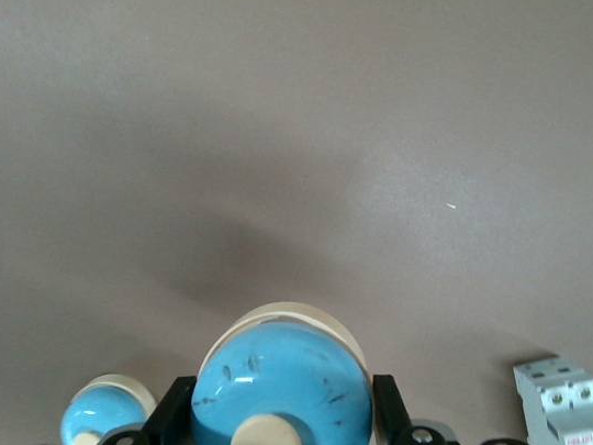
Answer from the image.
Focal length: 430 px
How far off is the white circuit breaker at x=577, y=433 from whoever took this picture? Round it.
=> 24 cm
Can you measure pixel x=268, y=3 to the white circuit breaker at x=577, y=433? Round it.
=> 33 cm
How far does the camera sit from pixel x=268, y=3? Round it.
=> 29 cm
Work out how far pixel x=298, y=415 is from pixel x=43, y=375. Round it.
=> 30 cm
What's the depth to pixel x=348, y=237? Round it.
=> 30 cm
